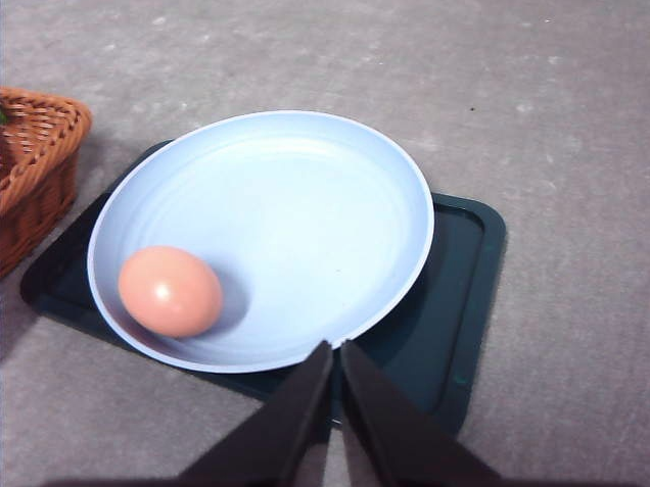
- Point (368, 301): how much farther than point (522, 440)? No need to be exact.
- About 4 cm
- Compare the depth of point (438, 95) and point (582, 426); which is closer to the camera?
- Point (582, 426)
- Estimate how far from the lens point (59, 455) is. No need to be exact.
- About 22 cm
- Range to point (405, 382)? No need to be exact.
- About 22 cm
- Range to point (111, 303)? No need to be exact.
- About 24 cm
